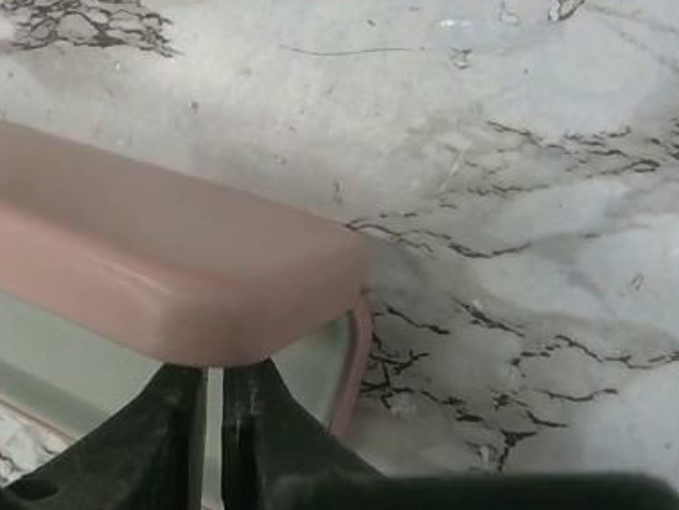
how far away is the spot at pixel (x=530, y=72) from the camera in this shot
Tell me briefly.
I'd estimate 168 millimeters.

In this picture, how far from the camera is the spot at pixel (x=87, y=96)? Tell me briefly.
Somewhere near 207 millimeters.

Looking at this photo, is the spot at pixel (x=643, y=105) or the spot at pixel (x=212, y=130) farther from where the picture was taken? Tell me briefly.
the spot at pixel (x=212, y=130)

